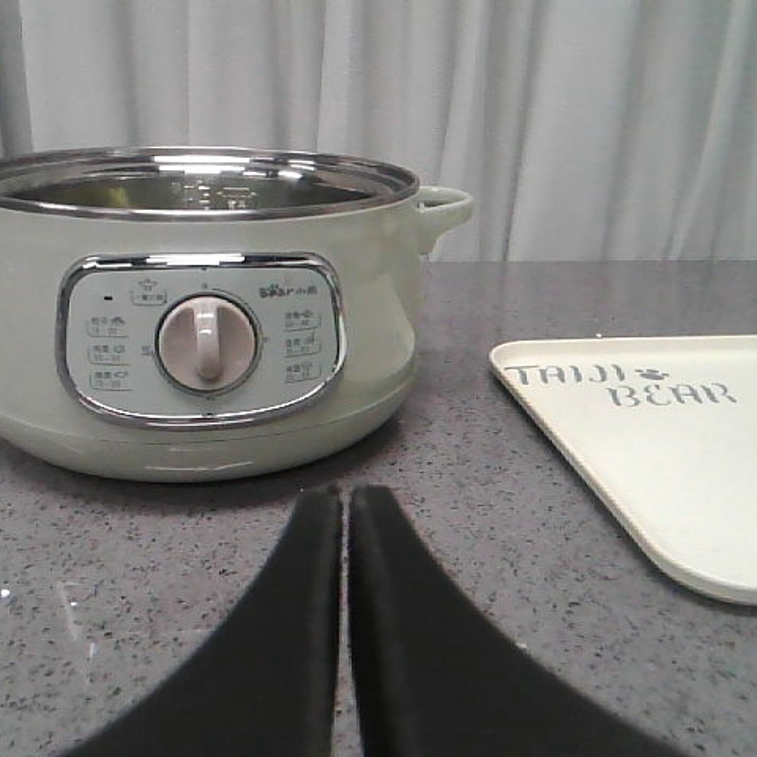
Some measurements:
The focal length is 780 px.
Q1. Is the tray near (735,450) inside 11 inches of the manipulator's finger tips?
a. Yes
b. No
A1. b

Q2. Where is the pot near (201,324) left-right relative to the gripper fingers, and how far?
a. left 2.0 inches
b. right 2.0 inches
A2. a

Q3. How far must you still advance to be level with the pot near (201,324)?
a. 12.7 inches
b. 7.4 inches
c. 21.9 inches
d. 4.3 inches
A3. b

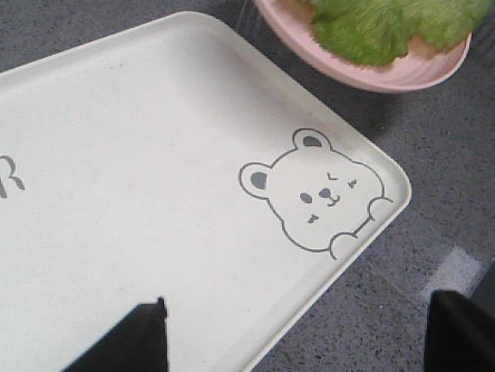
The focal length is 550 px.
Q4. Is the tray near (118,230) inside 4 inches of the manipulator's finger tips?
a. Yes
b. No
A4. b

